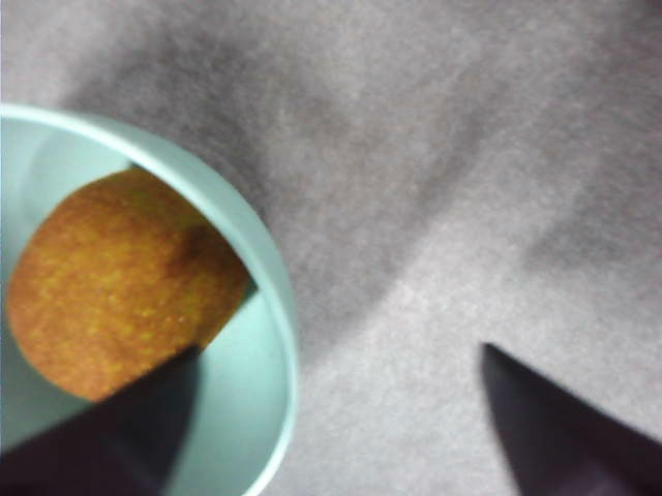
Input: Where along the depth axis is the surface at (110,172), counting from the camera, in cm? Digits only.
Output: 14.5
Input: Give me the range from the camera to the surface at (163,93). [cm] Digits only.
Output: 14.1
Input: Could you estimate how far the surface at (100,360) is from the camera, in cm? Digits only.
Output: 12.0
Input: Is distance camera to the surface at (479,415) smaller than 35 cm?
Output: Yes.
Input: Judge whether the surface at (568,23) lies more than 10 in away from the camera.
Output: No.
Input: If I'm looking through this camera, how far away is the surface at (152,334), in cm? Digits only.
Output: 11.9
